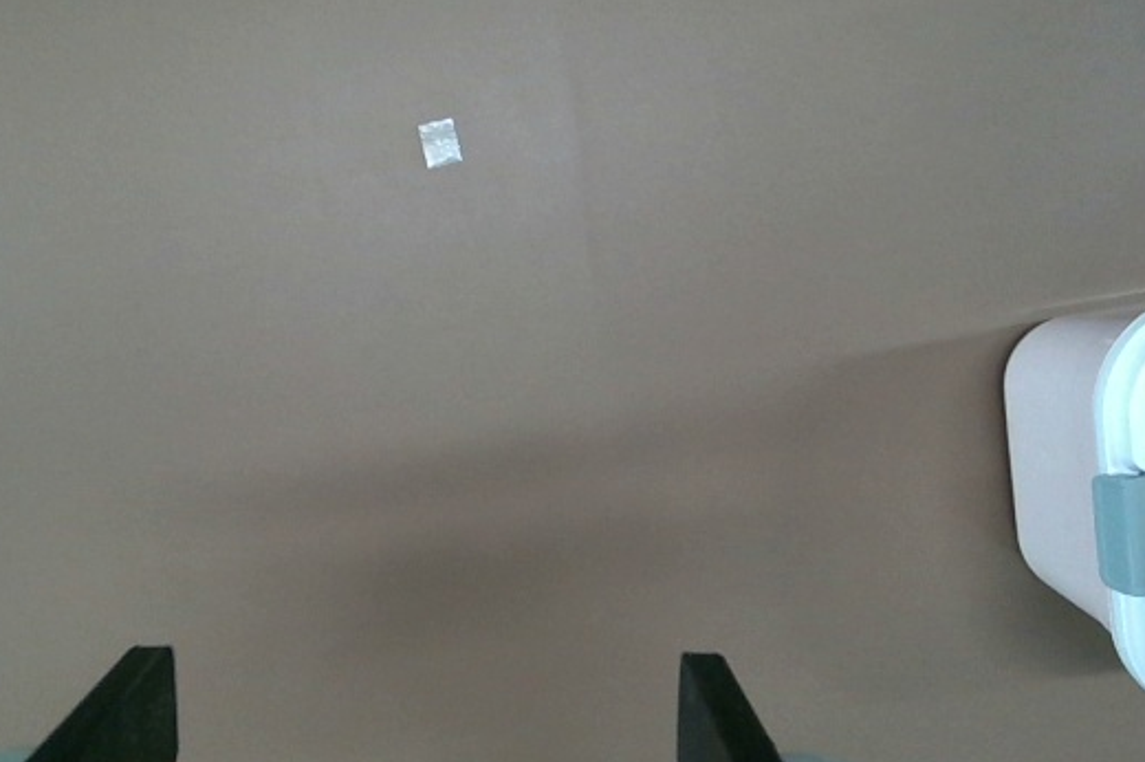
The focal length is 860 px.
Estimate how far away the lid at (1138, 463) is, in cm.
47.4
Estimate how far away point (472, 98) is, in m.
0.564
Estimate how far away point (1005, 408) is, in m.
0.586
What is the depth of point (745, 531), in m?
0.596
